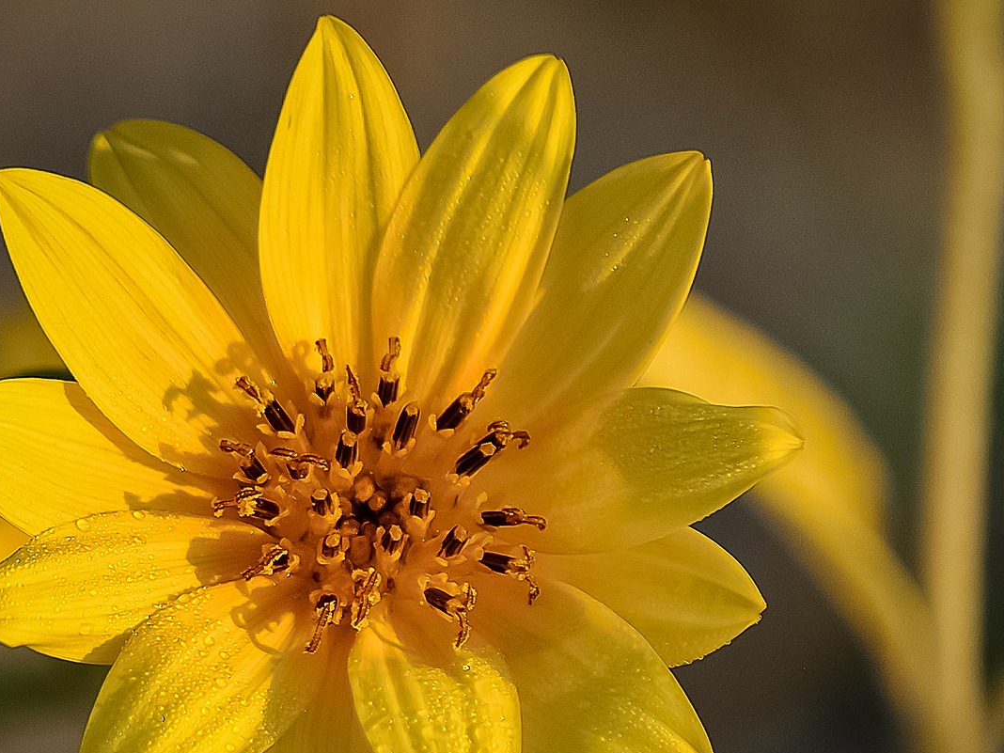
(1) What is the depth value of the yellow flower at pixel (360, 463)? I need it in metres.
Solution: 0.116
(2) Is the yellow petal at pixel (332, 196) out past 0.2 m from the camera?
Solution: No.
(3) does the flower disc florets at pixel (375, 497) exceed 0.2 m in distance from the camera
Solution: No.
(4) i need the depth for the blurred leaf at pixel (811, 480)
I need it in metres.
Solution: 0.163
